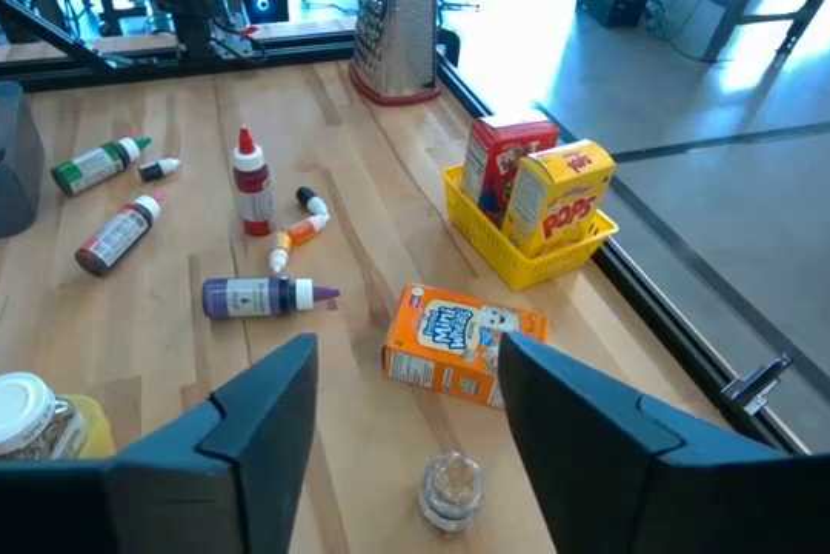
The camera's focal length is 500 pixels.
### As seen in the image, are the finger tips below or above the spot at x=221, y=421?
Above

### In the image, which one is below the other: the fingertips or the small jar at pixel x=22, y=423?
The small jar at pixel x=22, y=423

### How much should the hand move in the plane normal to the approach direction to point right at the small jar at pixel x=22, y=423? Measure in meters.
Left 0.200 meters; down 0.116 meters

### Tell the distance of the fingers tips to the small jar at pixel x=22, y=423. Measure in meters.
Approx. 0.263 meters

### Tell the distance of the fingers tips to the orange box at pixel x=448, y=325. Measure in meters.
Approx. 0.302 meters

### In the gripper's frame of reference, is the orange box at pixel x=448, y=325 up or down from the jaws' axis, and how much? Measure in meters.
Down 0.127 meters

